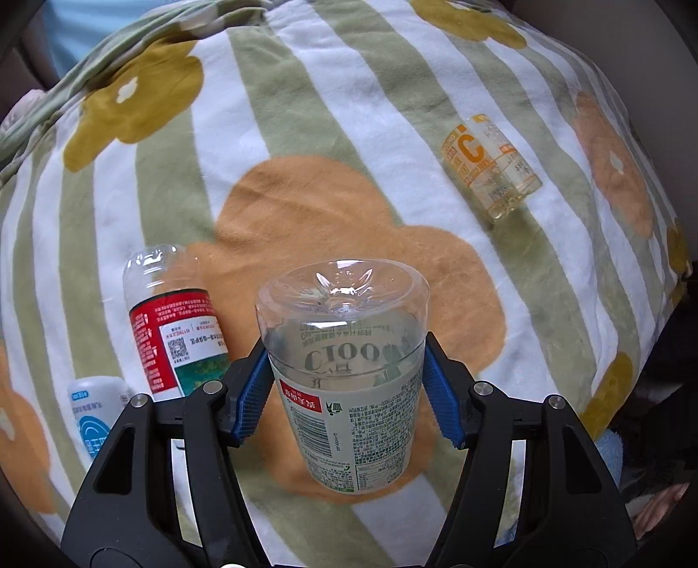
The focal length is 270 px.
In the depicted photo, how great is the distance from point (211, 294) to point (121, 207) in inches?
5.48

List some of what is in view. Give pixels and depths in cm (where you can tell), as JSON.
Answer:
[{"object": "yellowish orange-labelled cup", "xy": [493, 166], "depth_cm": 17.3}, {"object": "clear plastic cup", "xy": [349, 376]}, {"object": "red-labelled cup", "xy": [175, 323], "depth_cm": 12.5}, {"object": "flowered blanket", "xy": [306, 131], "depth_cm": 21.5}]

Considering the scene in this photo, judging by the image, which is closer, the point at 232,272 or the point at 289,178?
the point at 232,272

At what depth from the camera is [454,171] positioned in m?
0.21

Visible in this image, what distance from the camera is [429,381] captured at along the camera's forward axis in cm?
9.7

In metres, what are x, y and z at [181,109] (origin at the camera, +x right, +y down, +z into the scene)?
(-0.179, -0.169, 0.209)

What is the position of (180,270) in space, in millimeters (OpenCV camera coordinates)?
(-107, 1, 146)

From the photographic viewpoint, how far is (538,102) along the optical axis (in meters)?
0.25

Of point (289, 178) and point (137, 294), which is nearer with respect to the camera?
point (137, 294)

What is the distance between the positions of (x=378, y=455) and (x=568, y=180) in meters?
0.34

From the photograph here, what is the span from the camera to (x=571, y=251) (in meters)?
0.21

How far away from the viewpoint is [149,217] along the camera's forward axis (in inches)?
7.25

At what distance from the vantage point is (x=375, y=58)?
0.760ft

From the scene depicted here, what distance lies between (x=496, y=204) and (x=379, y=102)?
147 mm

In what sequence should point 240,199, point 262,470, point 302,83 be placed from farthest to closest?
point 302,83 > point 240,199 > point 262,470

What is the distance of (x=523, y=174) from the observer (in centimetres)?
16.9

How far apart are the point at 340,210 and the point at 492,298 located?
0.448 ft

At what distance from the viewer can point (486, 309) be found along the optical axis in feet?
0.61
